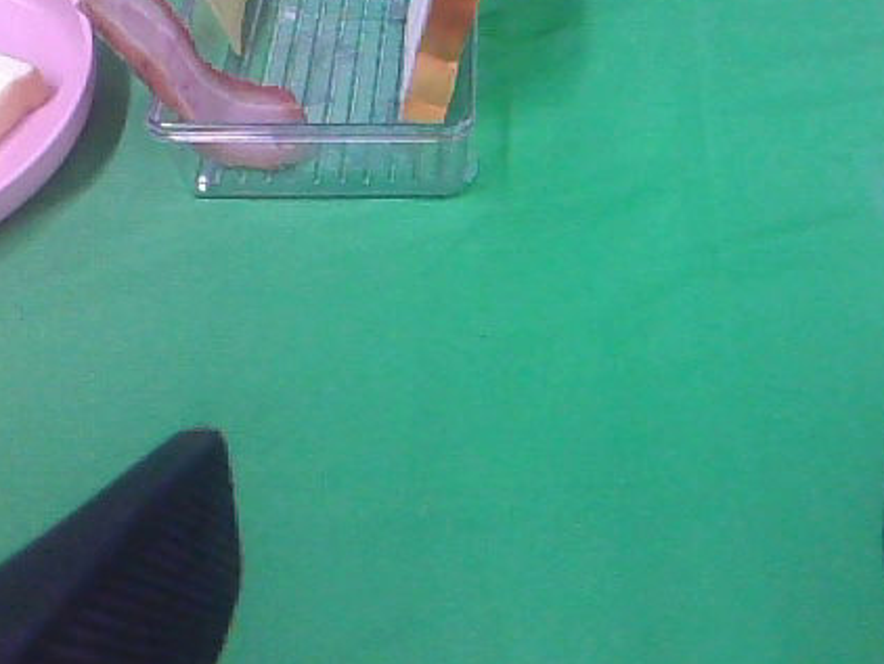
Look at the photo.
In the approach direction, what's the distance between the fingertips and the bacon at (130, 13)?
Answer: about 326 mm
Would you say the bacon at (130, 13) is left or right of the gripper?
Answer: left
